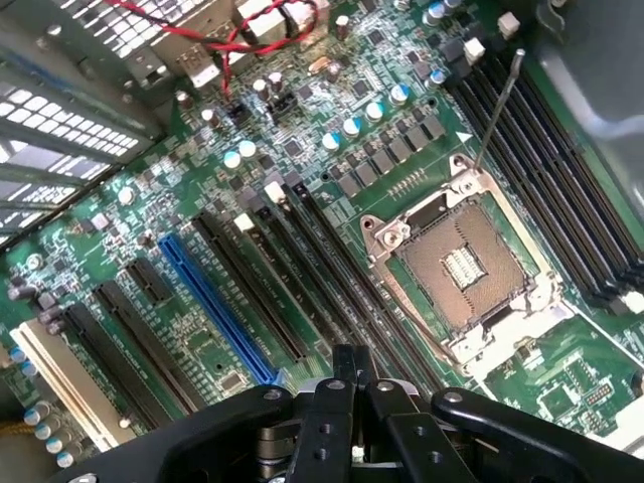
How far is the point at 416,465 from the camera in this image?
0.241 feet

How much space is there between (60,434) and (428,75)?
265 millimetres

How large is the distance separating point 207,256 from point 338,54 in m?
0.123

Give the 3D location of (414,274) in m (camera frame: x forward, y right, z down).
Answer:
(0.205, 0.048, 0.015)

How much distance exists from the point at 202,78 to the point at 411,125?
0.342 ft

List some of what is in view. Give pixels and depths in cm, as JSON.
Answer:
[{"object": "CPU socket", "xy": [465, 269], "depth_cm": 20.7}]

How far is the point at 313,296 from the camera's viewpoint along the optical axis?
0.205 metres

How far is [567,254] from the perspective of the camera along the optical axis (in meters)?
0.204

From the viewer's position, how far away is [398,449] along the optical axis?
80 millimetres

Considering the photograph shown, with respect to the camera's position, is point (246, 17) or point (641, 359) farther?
point (641, 359)

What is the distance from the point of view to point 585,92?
194 millimetres

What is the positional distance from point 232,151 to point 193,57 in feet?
0.151

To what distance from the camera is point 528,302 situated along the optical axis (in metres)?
0.204

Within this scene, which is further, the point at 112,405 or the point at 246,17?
the point at 112,405

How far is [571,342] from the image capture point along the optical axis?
211 mm

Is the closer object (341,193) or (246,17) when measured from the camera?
(246,17)

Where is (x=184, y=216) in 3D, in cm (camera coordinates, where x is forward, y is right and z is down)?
(20.4, -7.0, -1.5)

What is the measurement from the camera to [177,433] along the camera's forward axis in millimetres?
86
